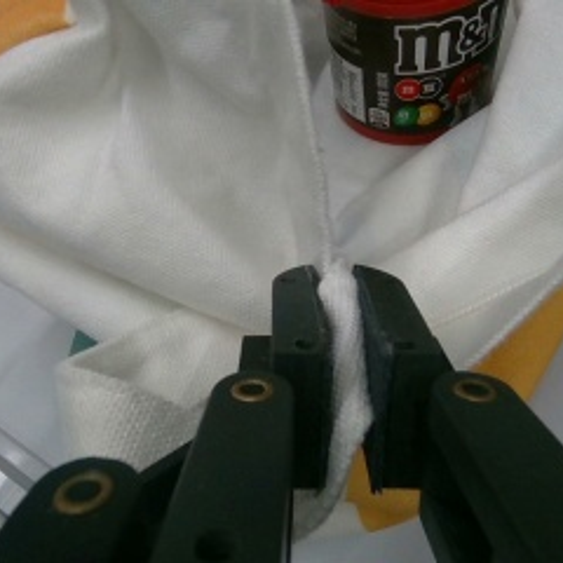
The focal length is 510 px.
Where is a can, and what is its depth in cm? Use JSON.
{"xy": [414, 48], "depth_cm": 16.5}
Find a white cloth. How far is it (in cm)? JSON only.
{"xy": [134, 160], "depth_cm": 11.4}
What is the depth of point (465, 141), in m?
0.163
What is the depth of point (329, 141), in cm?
21.1
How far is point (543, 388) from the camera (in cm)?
15.2
